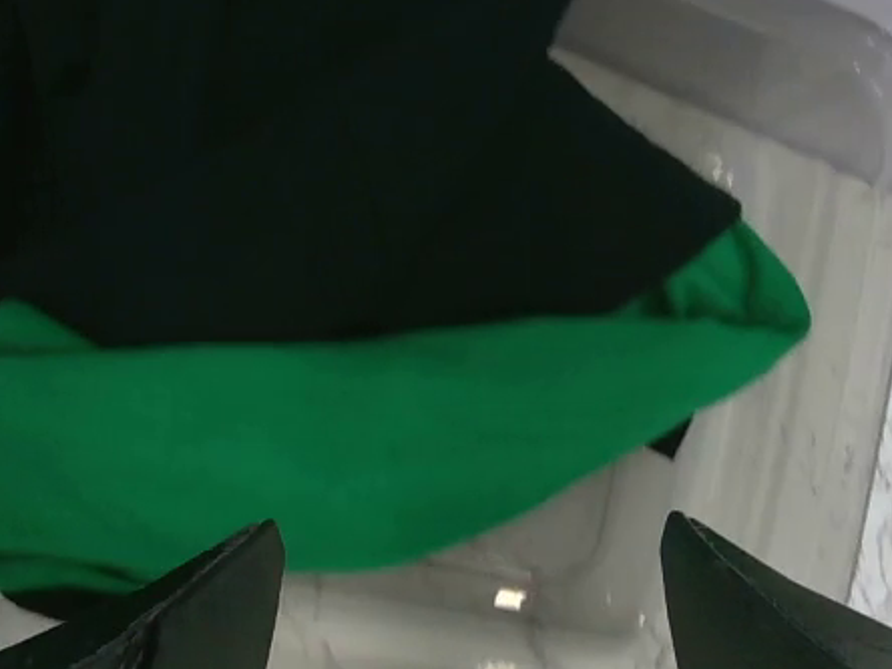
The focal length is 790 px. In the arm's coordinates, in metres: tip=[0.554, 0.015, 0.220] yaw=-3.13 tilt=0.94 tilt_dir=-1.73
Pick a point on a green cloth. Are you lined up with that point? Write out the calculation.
Green cloth: at (89, 467)
Spot straight below the gripper: (381, 506)
Offset right in the image ≈ -0.106 m
Offset up in the image ≈ 0.016 m
Image right, in the arm's axes = (cos(yaw), sin(yaw)) = (cos(-3.13), sin(-3.13)) = (-1.000, -0.012)
Image up, in the arm's axes = (-sin(yaw), cos(yaw)) = (0.012, -1.000)
Move = offset right * image right + offset up * image up = -0.106 * (-1.000, -0.012) + 0.016 * (0.012, -1.000) = (0.106, -0.015) m
New position = tip + move = (0.554, 0.015) + (0.106, -0.015) = (0.660, 0.000) m
Length of the move = sqrt(0.106^2 + (-0.015)^2) = 0.107 m
Lined up (within 0.02 m)? 0.107 >= 0.02, so no
